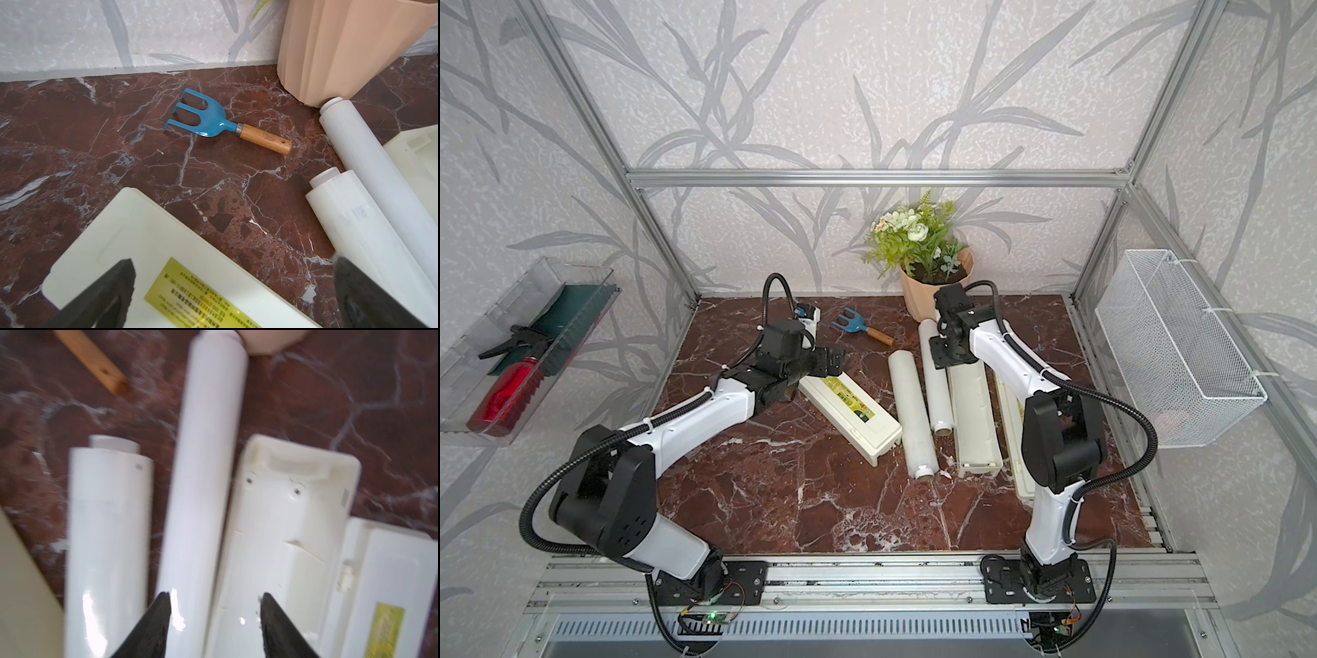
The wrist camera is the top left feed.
the blue hand fork near (210, 120) left-right offset from the jaws = left by 0.033m
fingertips to the blue hand fork near (210, 120) along approach axis = 0.234m
L/R of the closed dispenser near (138, 241) w.r.t. gripper = left
the flower pot near (350, 39) depth from viewpoint = 0.252m
alignment offset from the gripper's centerline to the flower pot near (350, 39) = right by 0.148m, up by 0.096m
